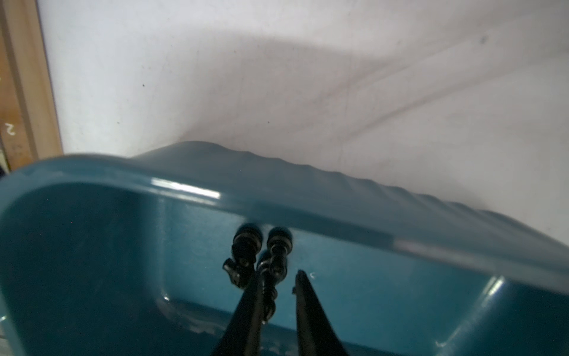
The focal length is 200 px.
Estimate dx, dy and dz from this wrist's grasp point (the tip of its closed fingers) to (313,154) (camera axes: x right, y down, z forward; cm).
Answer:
(2.1, -5.8, 1.2)

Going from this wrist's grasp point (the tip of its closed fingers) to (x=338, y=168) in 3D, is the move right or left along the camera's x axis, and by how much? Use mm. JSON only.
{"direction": "right", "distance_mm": 34}

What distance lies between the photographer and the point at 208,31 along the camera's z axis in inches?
3.59

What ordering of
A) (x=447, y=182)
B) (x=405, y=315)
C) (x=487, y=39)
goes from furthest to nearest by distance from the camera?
(x=405, y=315) → (x=447, y=182) → (x=487, y=39)

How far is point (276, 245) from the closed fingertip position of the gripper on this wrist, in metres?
0.025

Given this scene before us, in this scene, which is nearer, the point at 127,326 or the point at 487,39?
the point at 487,39

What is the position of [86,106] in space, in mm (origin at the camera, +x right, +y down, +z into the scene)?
(-105, -31, 109)

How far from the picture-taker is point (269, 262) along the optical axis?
0.118 metres

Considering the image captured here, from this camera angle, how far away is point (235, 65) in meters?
0.095

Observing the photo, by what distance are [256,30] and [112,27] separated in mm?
70

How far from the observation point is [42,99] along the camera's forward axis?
104 millimetres

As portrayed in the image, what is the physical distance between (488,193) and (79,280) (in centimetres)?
20.6

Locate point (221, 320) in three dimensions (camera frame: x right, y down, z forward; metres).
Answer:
(-0.043, 0.110, 0.153)

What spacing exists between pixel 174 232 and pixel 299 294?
92 mm

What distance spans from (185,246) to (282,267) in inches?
2.66

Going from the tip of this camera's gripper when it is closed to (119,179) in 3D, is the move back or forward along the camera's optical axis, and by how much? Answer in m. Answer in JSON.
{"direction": "back", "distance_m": 0.049}

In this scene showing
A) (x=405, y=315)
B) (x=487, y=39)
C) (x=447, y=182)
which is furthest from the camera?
(x=405, y=315)

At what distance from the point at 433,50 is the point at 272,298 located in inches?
5.38

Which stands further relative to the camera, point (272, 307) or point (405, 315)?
point (405, 315)

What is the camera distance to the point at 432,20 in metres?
0.083

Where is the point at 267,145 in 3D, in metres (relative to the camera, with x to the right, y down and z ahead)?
(-0.005, -0.011, 0.107)

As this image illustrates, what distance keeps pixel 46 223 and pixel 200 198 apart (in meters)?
0.067

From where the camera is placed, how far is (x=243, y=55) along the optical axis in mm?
93

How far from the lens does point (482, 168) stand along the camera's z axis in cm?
10.1

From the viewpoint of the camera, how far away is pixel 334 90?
95 millimetres

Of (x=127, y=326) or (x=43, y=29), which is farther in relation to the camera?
(x=127, y=326)

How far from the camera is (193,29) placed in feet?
0.300
